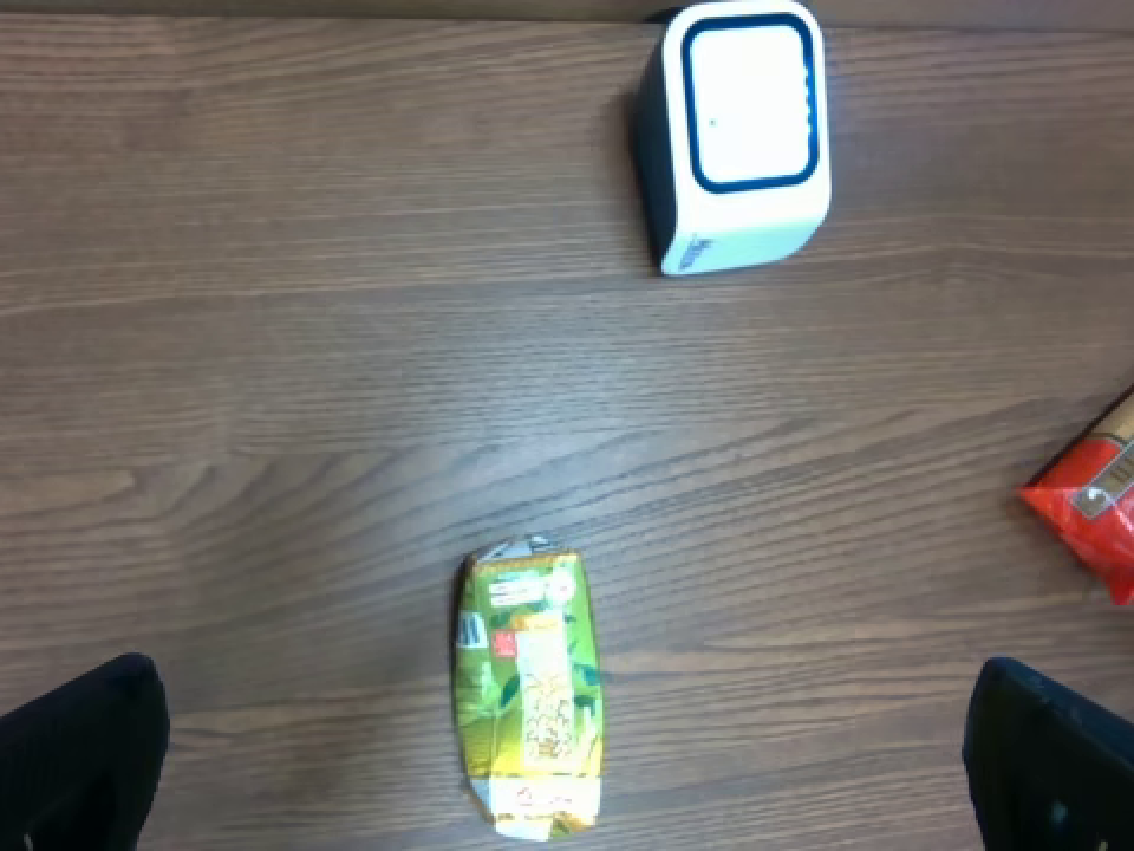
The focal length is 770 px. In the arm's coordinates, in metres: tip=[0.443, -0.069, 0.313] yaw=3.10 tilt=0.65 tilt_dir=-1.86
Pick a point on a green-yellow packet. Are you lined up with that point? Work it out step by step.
Green-yellow packet: pixel (530, 700)
Where the gripper would land if lowered straight down: (443, 592)
Error right in the image ≈ 0.041 m
Error up in the image ≈ -0.049 m
Image right, in the arm's axes = (cos(yaw), sin(yaw)) = (cos(3.10), sin(3.10)) = (-0.999, 0.042)
Image up, in the arm's axes = (-sin(yaw), cos(yaw)) = (-0.042, -0.999)
Move = error right × image right + error up × image up = 0.041 × (-0.999, 0.042) + (-0.049) × (-0.042, -0.999) = (-0.039, 0.051) m
Goal = tip + move = (0.443, -0.069) + (-0.039, 0.051) = (0.404, -0.018) m
Distance to move = √((-0.039)² + 0.051²) = 0.064 m
Lined up (within 0.02 m)? 0.064 ≥ 0.02, so no
